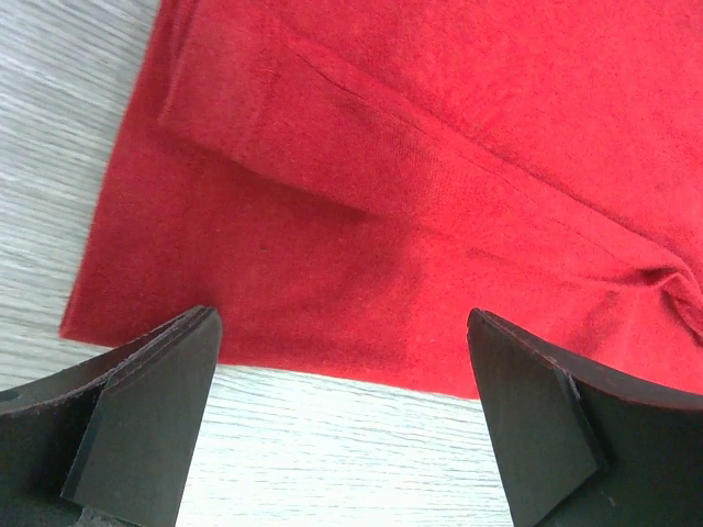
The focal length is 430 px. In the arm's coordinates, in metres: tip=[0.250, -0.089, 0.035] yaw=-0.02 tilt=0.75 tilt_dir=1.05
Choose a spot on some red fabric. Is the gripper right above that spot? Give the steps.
Red fabric: pixel (347, 175)
Where the gripper would land: (319, 299)
Offset right in the image ≈ 0.011 m
Offset up in the image ≈ 0.048 m
Image right, in the arm's axes = (cos(yaw), sin(yaw)) = (cos(-0.02), sin(-0.02)) = (1.000, -0.020)
Image up, in the arm's axes = (-sin(yaw), cos(yaw)) = (0.020, 1.000)
Move = offset right × image right + offset up × image up = 0.011 × (1.000, -0.020) + 0.048 × (0.020, 1.000) = (0.012, 0.048) m
New position = tip + move = (0.250, -0.089) + (0.012, 0.048) = (0.262, -0.041) m
Distance to move = √(0.012² + 0.048²) = 0.049 m
Lined up (within 0.02 m)? 0.049 ≥ 0.02, so no
